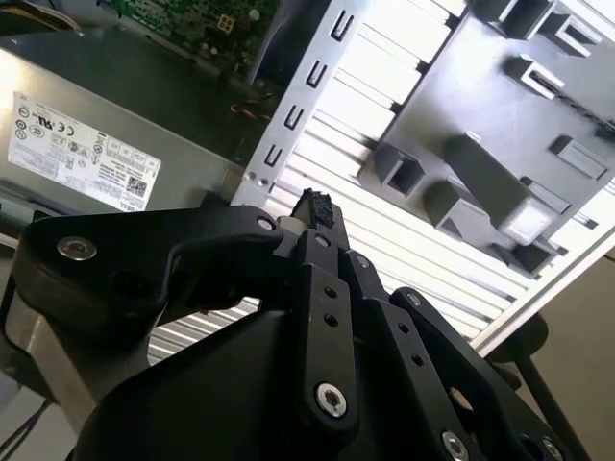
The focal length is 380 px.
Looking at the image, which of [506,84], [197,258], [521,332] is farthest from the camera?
[521,332]

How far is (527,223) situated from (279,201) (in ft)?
0.758

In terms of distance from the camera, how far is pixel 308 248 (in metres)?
0.110

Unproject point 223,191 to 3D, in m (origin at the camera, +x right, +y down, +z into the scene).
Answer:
(-0.047, -0.022, 0.217)

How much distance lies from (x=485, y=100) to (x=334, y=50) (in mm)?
223

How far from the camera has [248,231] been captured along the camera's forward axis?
0.341ft

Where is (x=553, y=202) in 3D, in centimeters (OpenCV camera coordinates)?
(24.3, -2.7, 37.1)

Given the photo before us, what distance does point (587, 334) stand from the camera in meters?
1.595

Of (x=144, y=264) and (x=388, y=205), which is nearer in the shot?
(x=144, y=264)

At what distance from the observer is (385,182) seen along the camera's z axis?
1.098 ft

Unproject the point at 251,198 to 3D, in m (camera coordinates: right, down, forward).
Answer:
(-0.029, -0.017, 0.203)

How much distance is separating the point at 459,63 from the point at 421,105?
0.044 meters

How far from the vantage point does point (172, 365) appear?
0.208 feet

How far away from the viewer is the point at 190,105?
0.244 m

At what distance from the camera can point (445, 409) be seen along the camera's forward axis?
0.071 meters

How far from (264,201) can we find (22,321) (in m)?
0.142

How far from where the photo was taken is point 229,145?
0.223 metres

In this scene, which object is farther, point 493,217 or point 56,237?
point 493,217

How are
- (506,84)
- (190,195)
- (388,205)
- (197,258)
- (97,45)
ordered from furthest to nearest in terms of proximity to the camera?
(388,205) → (506,84) → (97,45) → (190,195) → (197,258)

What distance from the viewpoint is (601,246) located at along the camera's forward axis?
0.415 meters

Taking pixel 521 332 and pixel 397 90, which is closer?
pixel 397 90

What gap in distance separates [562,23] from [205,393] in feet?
1.154

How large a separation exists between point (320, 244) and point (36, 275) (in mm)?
72
